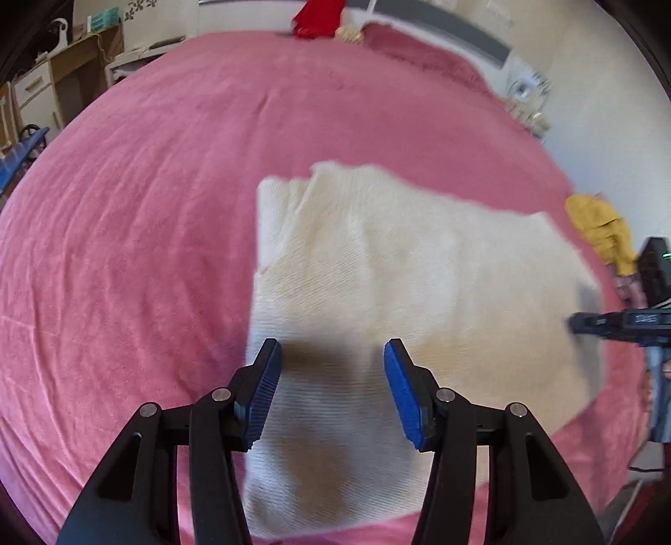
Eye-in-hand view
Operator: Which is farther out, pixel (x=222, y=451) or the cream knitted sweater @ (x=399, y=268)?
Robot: The cream knitted sweater @ (x=399, y=268).
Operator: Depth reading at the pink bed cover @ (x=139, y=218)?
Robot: Around 16.7 cm.
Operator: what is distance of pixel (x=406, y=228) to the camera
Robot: Around 19.0 cm.
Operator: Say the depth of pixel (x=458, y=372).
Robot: Around 14.4 cm.
